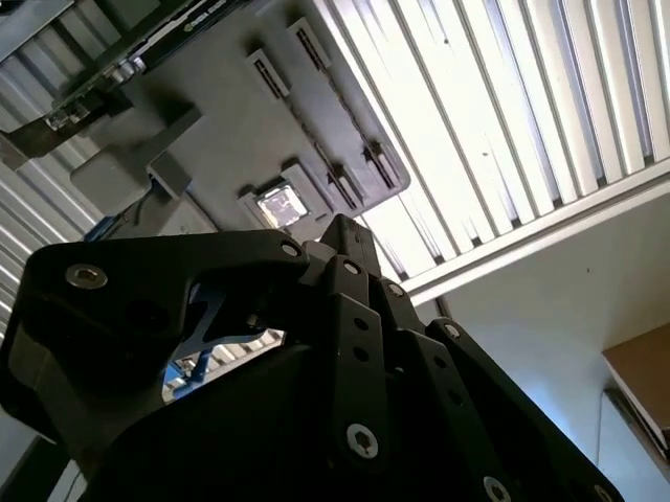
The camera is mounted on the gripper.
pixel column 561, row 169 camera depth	36.1 centimeters
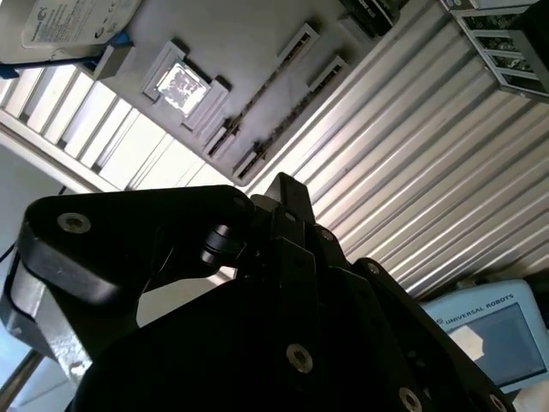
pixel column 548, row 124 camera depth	32.8 centimeters
